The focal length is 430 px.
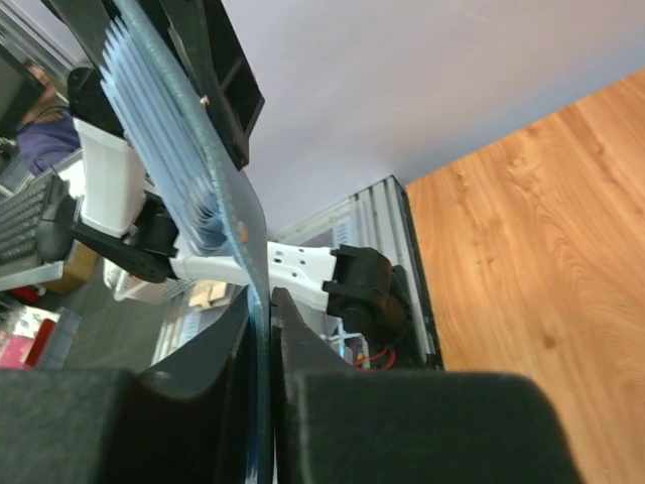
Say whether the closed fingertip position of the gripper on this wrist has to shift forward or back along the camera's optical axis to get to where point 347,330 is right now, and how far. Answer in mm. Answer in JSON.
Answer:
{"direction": "forward", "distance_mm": 382}

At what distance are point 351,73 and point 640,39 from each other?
1.299 feet

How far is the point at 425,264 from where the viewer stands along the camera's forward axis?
2.103 ft

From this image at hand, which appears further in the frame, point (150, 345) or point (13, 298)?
point (13, 298)

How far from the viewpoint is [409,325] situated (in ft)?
1.895

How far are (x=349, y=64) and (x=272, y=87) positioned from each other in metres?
0.121

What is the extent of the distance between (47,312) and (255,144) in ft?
11.126

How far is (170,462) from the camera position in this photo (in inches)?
1.70

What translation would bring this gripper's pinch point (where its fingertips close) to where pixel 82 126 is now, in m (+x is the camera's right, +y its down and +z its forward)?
(-0.180, -0.114, 0.193)

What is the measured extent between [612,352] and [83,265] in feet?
13.392

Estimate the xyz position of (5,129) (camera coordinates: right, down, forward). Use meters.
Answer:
(-0.519, -0.184, 0.661)

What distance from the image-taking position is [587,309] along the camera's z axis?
47.8cm

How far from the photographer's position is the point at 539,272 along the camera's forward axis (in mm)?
532

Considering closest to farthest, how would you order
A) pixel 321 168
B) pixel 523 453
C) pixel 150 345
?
pixel 523 453, pixel 321 168, pixel 150 345

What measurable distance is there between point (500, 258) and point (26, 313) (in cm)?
372.6

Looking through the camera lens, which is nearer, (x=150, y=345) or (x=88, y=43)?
(x=88, y=43)

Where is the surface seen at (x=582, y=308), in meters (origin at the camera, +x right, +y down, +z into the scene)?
(0.273, 0.070, 0.481)

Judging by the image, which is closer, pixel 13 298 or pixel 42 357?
pixel 42 357

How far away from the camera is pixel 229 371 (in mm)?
75

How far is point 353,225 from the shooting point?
78.1 centimetres

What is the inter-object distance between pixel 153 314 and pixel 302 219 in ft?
7.019

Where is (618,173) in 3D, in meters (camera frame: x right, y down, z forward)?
(0.354, -0.082, 0.549)

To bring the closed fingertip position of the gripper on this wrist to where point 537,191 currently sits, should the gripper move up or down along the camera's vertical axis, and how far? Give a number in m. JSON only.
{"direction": "up", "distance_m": 0.087}

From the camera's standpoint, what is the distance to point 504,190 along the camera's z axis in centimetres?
63.4

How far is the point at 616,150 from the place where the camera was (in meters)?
0.569

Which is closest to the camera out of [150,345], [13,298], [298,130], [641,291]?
[641,291]

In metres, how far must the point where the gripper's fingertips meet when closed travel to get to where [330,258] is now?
0.366
